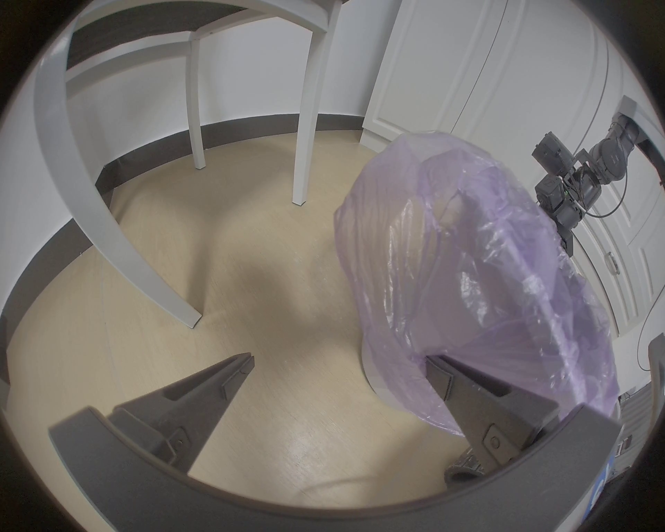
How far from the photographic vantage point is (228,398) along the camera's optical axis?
67mm

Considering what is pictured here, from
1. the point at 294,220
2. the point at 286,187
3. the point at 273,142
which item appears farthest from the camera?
the point at 273,142

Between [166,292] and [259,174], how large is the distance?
1.427 feet

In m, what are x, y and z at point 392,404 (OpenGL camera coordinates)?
(0.088, -0.199, -0.214)

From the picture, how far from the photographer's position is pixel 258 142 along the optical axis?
0.607 metres

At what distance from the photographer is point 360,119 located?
0.925 meters

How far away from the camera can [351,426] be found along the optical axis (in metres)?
0.189

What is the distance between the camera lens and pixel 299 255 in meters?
0.334

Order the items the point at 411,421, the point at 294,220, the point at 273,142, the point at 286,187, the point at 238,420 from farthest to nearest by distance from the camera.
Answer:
the point at 273,142
the point at 286,187
the point at 294,220
the point at 411,421
the point at 238,420

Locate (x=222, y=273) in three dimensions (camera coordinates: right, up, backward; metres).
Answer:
(-0.186, -0.011, -0.278)

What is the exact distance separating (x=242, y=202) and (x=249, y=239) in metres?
0.124

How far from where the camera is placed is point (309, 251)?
344 millimetres

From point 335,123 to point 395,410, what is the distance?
1194 mm

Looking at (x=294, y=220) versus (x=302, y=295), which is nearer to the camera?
(x=302, y=295)

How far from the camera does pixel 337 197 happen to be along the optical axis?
0.468 metres

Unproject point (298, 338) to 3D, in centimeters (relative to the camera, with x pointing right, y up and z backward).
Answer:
(-4.9, -10.3, -24.8)

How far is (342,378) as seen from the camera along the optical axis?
0.745 ft

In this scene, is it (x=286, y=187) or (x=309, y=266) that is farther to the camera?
(x=286, y=187)

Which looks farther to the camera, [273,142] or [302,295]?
[273,142]

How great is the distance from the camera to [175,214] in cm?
32.4

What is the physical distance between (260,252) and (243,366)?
26.2 centimetres

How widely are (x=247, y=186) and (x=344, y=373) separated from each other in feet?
1.555

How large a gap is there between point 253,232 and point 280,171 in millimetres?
271
